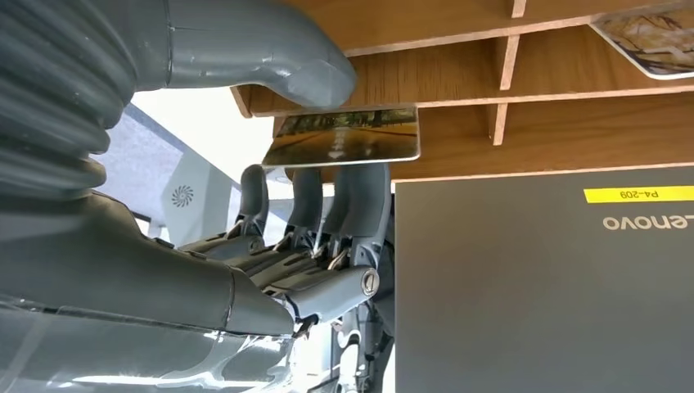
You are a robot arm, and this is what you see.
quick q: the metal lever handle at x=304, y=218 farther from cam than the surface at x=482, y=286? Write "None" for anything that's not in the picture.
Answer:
None
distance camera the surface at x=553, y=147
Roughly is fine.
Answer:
15 cm.
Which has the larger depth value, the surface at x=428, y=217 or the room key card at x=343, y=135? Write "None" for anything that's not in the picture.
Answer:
The surface at x=428, y=217.
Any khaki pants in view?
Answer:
No.
